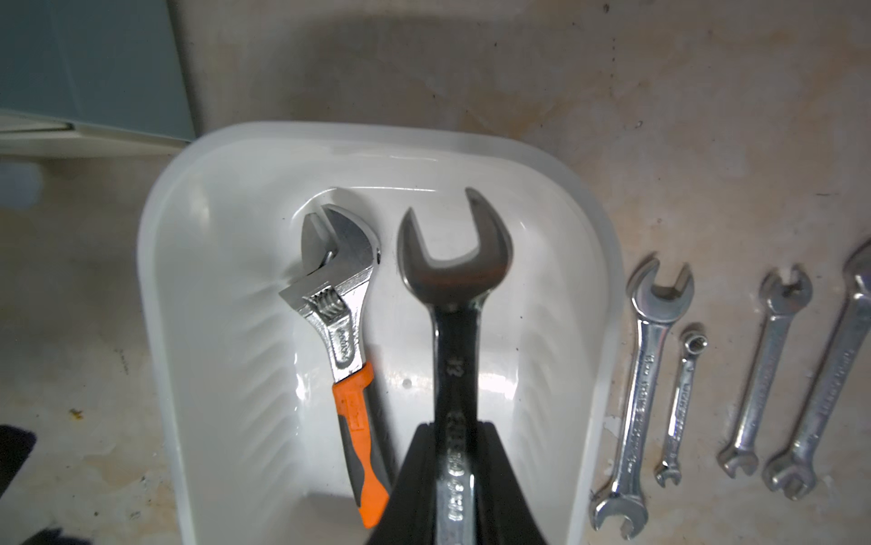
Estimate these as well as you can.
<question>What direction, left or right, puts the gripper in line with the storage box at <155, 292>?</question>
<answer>left</answer>
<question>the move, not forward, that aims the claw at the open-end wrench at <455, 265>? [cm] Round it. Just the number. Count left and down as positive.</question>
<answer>[0, -6]</answer>
